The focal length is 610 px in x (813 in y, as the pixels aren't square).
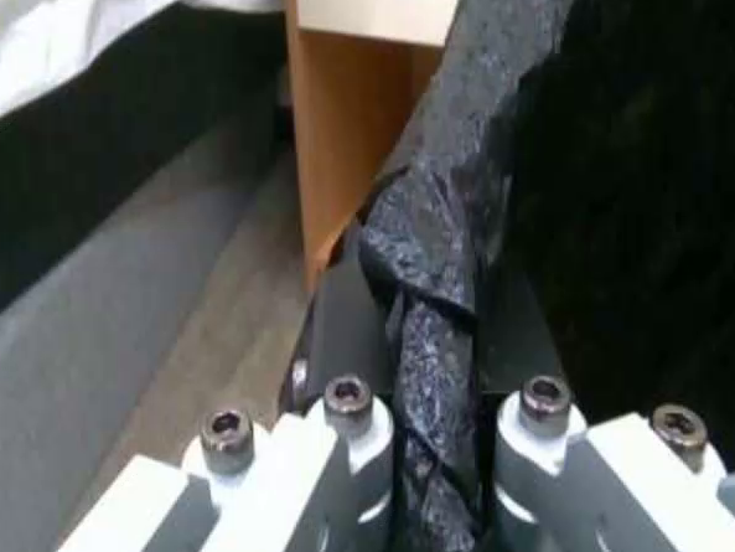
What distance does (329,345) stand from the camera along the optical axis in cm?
10.7

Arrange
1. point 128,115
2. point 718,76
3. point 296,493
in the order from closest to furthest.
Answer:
1. point 296,493
2. point 718,76
3. point 128,115

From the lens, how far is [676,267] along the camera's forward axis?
192 millimetres

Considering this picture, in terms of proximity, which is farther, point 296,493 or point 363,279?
point 363,279

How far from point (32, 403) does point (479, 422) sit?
1.674 ft

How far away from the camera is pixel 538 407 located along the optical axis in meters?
0.093

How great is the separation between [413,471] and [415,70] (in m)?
0.847

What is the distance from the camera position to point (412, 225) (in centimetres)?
10.8

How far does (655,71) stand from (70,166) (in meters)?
0.464

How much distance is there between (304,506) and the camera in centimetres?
7.7

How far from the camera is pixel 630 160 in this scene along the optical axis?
171 mm

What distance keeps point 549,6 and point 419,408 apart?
6.7 cm

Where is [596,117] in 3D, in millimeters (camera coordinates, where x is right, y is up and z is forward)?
(59, 31, 156)

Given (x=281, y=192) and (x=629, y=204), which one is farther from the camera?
(x=281, y=192)

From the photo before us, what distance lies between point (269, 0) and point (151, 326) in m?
0.296

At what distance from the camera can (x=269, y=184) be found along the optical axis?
972 millimetres

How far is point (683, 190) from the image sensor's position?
7.09 inches

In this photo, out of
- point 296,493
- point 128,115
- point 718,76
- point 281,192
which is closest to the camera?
point 296,493

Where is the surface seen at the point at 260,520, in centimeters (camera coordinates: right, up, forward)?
(-1.3, -2.3, 7.5)

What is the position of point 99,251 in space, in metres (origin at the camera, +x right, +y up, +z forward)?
(-0.253, 0.018, 0.568)

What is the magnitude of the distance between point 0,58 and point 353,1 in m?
0.306

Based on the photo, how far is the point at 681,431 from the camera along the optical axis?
9.0 centimetres

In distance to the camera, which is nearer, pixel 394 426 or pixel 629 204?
pixel 394 426
